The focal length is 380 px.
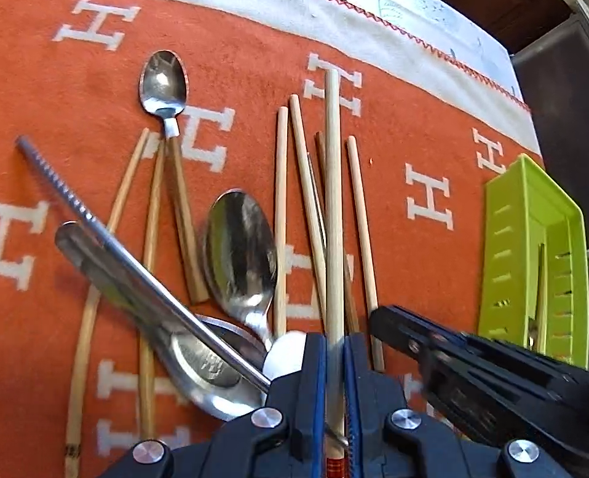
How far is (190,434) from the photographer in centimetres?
15.9

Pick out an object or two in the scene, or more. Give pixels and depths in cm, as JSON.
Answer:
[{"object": "small spoon", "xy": [162, 85], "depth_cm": 19.3}, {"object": "big spoon", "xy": [240, 257], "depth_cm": 17.6}, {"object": "metal knife", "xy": [146, 278], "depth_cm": 14.8}]

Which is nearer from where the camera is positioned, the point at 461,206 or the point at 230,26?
the point at 230,26

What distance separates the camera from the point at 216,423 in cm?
16.6

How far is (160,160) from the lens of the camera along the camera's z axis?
7.43 inches

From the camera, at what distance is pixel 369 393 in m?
0.090

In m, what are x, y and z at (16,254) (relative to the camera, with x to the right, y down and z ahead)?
(-0.135, 0.006, 0.147)

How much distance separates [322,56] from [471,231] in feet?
0.589

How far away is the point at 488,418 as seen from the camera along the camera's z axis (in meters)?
0.100

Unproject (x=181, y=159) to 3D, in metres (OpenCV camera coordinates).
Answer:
(-0.058, -0.040, 0.184)

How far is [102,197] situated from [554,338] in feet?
1.202

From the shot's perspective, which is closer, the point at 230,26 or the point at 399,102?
the point at 230,26

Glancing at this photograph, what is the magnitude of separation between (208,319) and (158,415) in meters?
0.053

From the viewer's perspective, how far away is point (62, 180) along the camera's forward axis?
16.4 centimetres

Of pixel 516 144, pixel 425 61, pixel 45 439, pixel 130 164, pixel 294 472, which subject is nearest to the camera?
pixel 294 472

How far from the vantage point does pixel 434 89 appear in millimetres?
310

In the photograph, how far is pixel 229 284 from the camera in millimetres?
173

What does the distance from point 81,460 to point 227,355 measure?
0.301 ft
